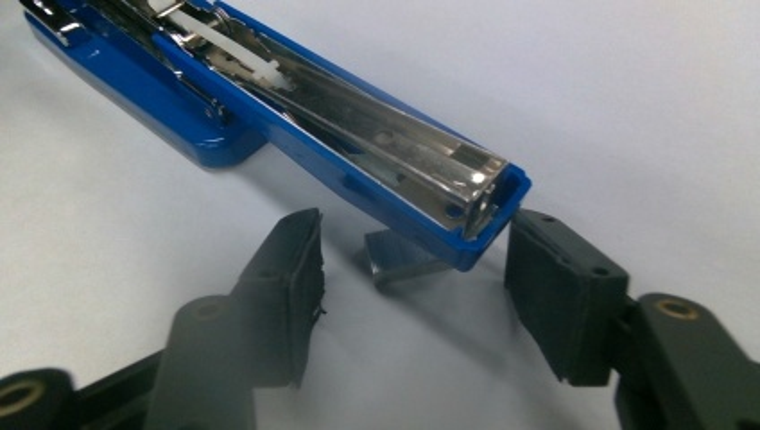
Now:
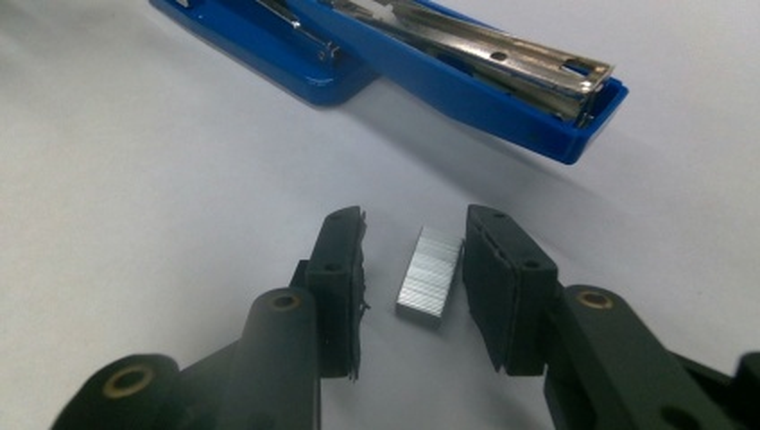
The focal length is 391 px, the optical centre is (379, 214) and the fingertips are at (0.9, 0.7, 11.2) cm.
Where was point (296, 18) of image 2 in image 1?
[179, 69]
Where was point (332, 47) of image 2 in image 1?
[218, 104]
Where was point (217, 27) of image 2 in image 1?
[102, 73]
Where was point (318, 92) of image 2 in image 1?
[209, 154]
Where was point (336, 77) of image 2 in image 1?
[226, 137]
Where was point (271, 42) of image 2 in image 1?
[157, 90]
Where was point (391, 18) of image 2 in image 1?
[276, 78]
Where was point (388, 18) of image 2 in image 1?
[272, 78]
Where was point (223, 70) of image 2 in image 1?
[108, 122]
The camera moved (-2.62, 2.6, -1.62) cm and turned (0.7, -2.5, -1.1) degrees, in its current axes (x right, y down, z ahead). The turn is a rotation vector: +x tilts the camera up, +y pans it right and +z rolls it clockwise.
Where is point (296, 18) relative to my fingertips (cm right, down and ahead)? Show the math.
In image 1: (179, 69)
Lens distortion: small
Corrected for the turn = (179, 69) rotated by (-0.7, 2.5, 1.1) degrees = (204, 74)
Shift in x = 204 - 296 = -92 px
Pixels from centre = 204 - 379 = -175 px
Depth = (focal length * move right - pixels from centre * move ahead) / shift = (391 * (-2.62) - (-175) * (-1.62)) / (-92) = (-1024.42 - 283.5) / (-92) = -1307.92 / (-92) = 14.2 cm
Right of the camera = (x - centre x) * depth / focal length = (296 - 379) * 14.2 / 391 = -3.0 cm
Down from the camera = (y - centre y) * depth / focal length = (18 - 214) * 14.2 / 391 = -7.1 cm
Offset = (right, down, depth) - fingertips = (-3.0, -7.1, 14.2) - (0.9, 0.7, 11.2) = (-3.9, -7.8, 3.0) cm
Is that point where the fingertips would close? no
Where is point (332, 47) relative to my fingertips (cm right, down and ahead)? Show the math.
In image 1: (218, 104)
Lens distortion: small
Corrected for the turn = (218, 104) rotated by (-0.7, 2.5, 1.1) degrees = (240, 108)
Shift in x = 240 - 332 = -92 px
Pixels from centre = 240 - 379 = -139 px
Depth = (focal length * move right - pixels from centre * move ahead) / shift = (391 * (-2.62) - (-139) * (-1.62)) / (-92) = (-1024.42 - 225.18) / (-92) = -1249.6 / (-92) = 13.6 cm
Right of the camera = (x - centre x) * depth / focal length = (332 - 379) * 13.6 / 391 = -1.6 cm
Down from the camera = (y - centre y) * depth / focal length = (47 - 214) * 13.6 / 391 = -5.8 cm
Offset = (right, down, depth) - fingertips = (-1.6, -5.8, 13.6) - (0.9, 0.7, 11.2) = (-2.5, -6.5, 2.4) cm
Is that point where the fingertips would close? no
